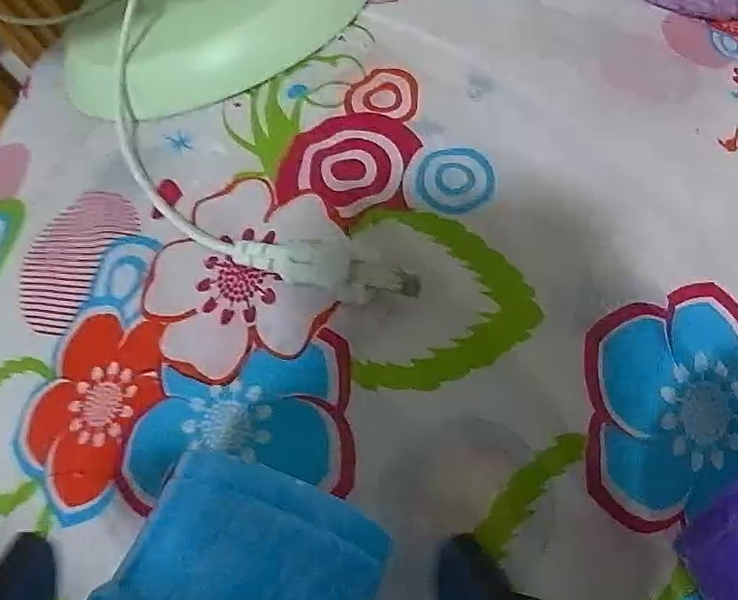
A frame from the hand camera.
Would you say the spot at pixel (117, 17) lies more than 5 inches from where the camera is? yep
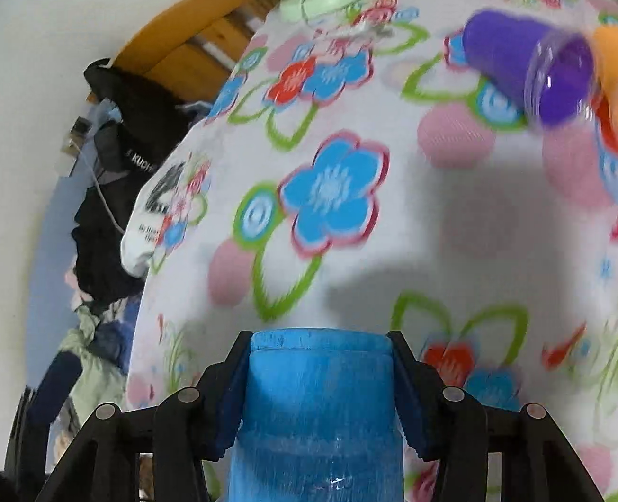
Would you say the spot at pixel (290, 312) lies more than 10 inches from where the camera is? nope
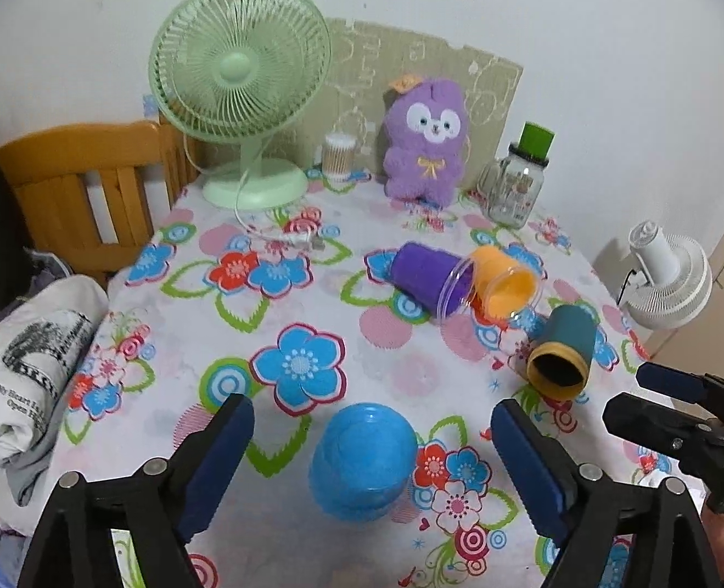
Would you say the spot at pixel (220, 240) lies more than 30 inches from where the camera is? nope
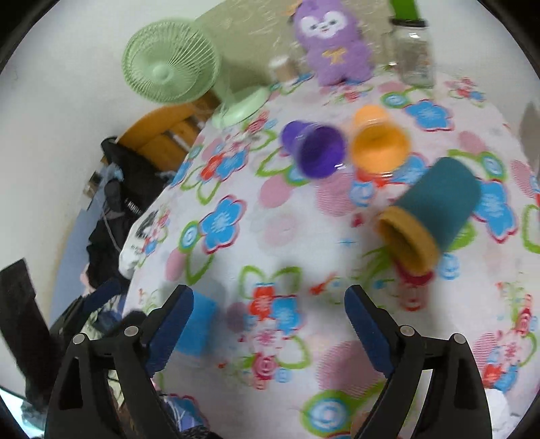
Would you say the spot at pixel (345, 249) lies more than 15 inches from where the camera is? nope
